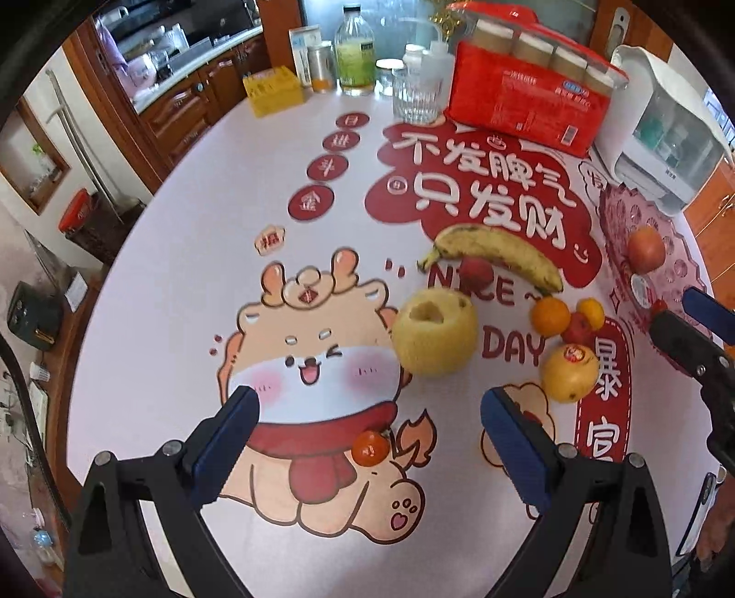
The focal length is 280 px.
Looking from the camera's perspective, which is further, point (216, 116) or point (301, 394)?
point (216, 116)

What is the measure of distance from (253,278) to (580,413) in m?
0.37

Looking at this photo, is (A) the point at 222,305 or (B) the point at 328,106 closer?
(A) the point at 222,305

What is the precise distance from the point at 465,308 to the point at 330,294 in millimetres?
129

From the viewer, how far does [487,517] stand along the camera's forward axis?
0.18 metres

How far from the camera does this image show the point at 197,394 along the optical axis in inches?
9.26

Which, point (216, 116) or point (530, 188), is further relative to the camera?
point (216, 116)

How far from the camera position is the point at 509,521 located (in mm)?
179

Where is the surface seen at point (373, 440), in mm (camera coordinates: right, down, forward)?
(6, 96, 197)

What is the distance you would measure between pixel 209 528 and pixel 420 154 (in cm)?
51.5

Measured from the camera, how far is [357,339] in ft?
0.82

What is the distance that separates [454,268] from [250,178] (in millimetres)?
298

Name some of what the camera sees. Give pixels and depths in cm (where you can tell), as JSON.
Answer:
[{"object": "red apple", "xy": [647, 249]}, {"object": "yellow stickered fruit", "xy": [570, 373], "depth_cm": 18.3}, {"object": "small tangerine", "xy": [370, 447], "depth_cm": 19.5}, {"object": "banana", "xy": [494, 258], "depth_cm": 25.3}, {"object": "pink plate", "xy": [616, 221]}, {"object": "large yellow pear", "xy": [434, 334], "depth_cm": 19.3}]

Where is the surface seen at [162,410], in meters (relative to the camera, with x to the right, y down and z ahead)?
(-0.214, 0.103, 0.228)

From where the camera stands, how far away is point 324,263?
0.28 meters

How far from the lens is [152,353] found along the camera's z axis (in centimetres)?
25.3

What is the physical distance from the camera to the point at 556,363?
7.80 inches

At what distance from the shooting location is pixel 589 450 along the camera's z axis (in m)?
0.19
